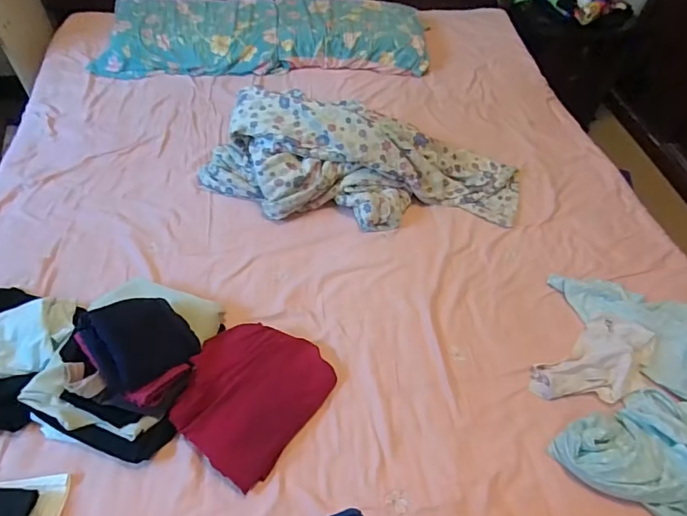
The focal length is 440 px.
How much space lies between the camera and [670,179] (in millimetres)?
1989

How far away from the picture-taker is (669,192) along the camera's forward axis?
199.3 centimetres

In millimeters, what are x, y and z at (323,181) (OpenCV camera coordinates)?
(-50, -191, 1106)

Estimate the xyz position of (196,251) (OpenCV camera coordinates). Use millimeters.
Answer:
(-360, -16, 1085)

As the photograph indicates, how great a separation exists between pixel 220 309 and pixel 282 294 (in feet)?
0.492

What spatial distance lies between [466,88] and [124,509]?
1.474m

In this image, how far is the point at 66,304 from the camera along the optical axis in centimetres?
92.5

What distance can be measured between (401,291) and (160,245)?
0.594 m

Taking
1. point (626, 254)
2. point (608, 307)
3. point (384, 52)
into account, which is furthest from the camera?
point (384, 52)

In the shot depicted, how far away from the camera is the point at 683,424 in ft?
2.577

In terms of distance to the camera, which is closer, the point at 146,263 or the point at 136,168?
the point at 146,263

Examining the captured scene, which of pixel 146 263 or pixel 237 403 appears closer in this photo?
pixel 237 403

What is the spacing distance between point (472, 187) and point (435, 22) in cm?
87.8

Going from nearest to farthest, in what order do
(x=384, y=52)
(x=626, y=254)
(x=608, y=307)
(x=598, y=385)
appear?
(x=598, y=385) < (x=608, y=307) < (x=626, y=254) < (x=384, y=52)

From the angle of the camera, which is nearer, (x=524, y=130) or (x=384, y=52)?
(x=524, y=130)

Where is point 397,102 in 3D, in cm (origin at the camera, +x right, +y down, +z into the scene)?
(17.8, -50.9, 144.9)

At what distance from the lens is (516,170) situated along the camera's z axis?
1.225 m

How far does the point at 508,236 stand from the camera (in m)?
1.134

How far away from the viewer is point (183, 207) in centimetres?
116.6

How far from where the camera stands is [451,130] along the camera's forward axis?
4.545 feet

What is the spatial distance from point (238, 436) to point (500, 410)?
0.496m

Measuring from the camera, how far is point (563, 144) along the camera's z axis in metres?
1.341

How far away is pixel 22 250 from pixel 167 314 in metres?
0.470
